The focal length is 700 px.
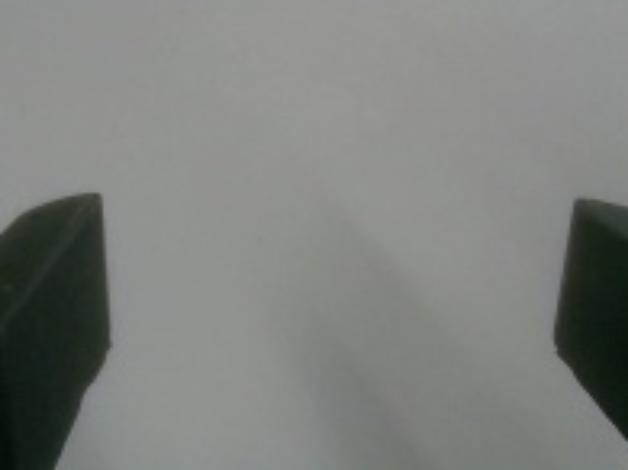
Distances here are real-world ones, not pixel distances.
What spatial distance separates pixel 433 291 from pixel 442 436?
3.6 cm

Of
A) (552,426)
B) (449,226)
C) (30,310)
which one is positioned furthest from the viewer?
(449,226)

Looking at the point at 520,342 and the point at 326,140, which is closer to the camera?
the point at 520,342

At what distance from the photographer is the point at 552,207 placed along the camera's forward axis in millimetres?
193

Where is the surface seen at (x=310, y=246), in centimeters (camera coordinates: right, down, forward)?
(-0.1, 0.3, 19.4)

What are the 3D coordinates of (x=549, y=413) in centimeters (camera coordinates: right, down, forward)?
(5.4, 4.1, 16.9)

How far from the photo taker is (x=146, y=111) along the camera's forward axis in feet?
0.727

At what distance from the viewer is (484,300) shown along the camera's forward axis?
18.3 centimetres

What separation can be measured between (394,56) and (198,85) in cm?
6.4

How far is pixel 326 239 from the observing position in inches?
7.67

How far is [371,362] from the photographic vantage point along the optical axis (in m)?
0.178

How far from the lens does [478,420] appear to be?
0.558ft

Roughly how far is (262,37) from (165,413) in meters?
0.126

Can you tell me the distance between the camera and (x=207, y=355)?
183mm

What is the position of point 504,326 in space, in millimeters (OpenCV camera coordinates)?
(47, 23, 180)

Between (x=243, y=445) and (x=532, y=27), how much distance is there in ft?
0.505

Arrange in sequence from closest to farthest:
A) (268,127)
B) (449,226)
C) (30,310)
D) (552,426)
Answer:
(30,310), (552,426), (449,226), (268,127)

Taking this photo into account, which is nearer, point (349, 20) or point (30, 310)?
point (30, 310)

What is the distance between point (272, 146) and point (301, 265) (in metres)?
0.041

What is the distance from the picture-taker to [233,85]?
0.731 ft

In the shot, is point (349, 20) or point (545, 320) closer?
point (545, 320)

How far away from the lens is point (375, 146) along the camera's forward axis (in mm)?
207
